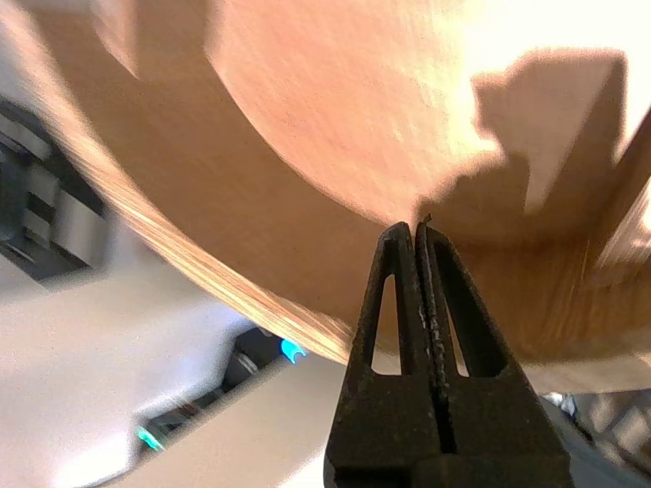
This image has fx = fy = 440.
[request] Which is closer to the camera if you compare point (112, 380) and point (15, 207)?
[reply] That would be point (112, 380).
[request] What's the 3D distance point (15, 207) to point (12, 404)?
[reply] About 12.9 in.
[request] For this image, determine the depth of point (23, 185).
[reply] Estimated at 17.5 in.
[request] Depth to point (9, 178), please.
[reply] Maybe 17.1 in.
[request] For this image, determine the depth of point (32, 241).
[reply] 18.4 in from the camera.
[request] Pick the nearer of point (12, 404) and point (15, 214).
[reply] Closer: point (12, 404)
